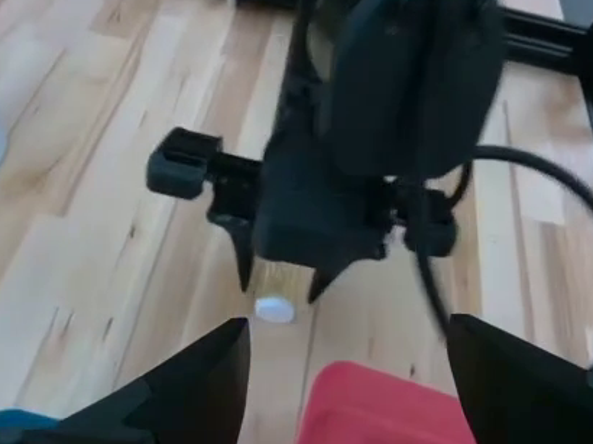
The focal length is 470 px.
How far do the arm's fingertips sit from the white cap seen at (275, 310) in cm? Round it. 24
